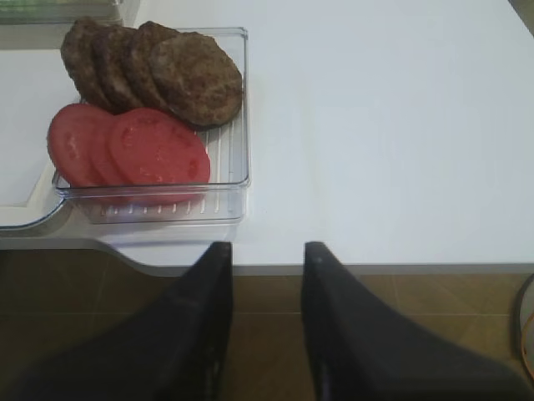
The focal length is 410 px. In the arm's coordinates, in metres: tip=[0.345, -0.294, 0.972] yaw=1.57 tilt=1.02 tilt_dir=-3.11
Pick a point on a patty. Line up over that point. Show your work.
Patty: at (198, 81)
Spot straight below the gripper: (279, 382)
Offset right in the image ≈ -0.066 m
Offset up in the image ≈ 0.233 m
Image right, in the arm's axes = (cos(yaw), sin(yaw)) = (cos(1.57), sin(1.57)) = (0.001, 1.000)
Image up, in the arm's axes = (-sin(yaw), cos(yaw)) = (-1.000, 0.001)
Move = offset right × image right + offset up × image up = -0.066 × (0.001, 1.000) + 0.233 × (-1.000, 0.001) = (-0.233, -0.066) m
Goal = tip + move = (0.345, -0.294) + (-0.233, -0.066) = (0.112, -0.360) m
Distance to move = √((-0.233)² + (-0.066)²) = 0.242 m
Lined up already (within 0.02 m)? 0.242 ≥ 0.02, so no
